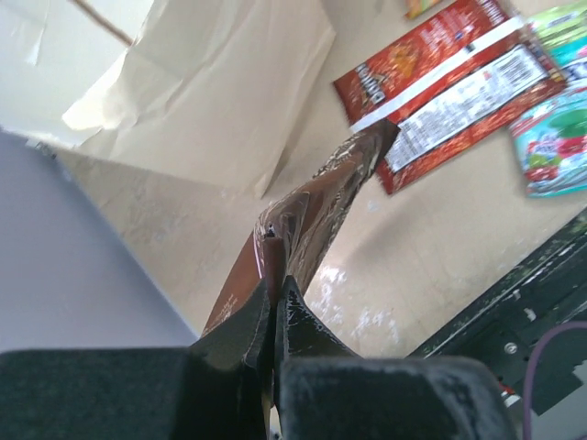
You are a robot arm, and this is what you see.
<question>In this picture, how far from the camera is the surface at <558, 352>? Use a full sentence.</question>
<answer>The camera is separated from the surface at <558, 352> by 42.7 centimeters.</answer>
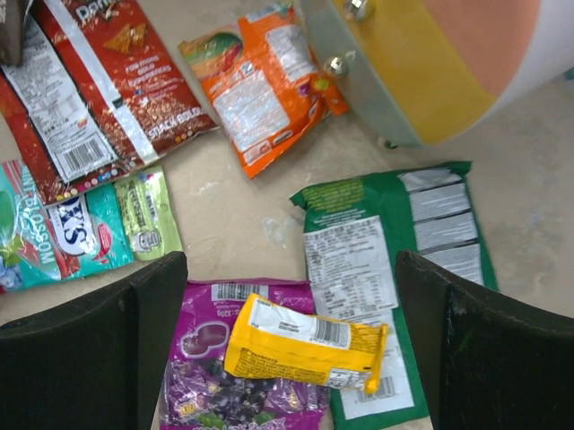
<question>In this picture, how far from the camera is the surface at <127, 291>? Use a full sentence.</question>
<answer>The camera is separated from the surface at <127, 291> by 9.9 centimeters.</answer>
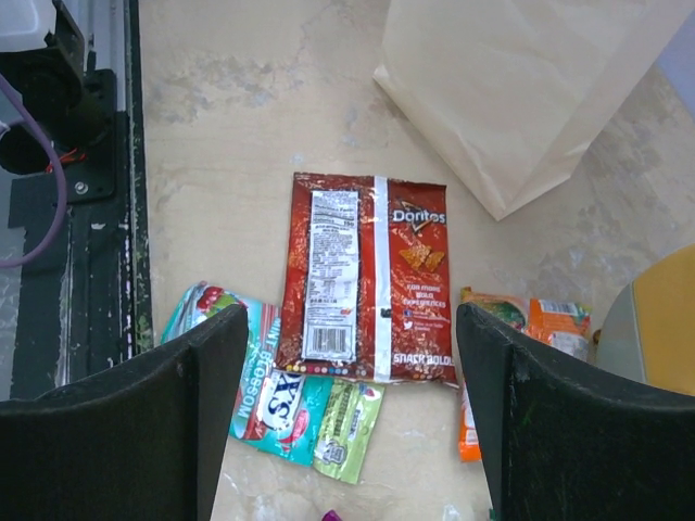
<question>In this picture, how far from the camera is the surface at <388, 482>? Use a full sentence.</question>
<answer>The camera is separated from the surface at <388, 482> by 38.4 centimeters.</answer>
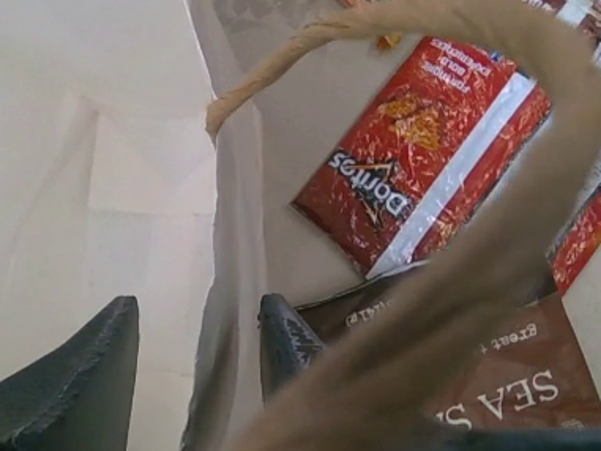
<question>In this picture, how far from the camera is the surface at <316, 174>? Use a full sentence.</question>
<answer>The camera is separated from the surface at <316, 174> by 42.7 centimeters.</answer>
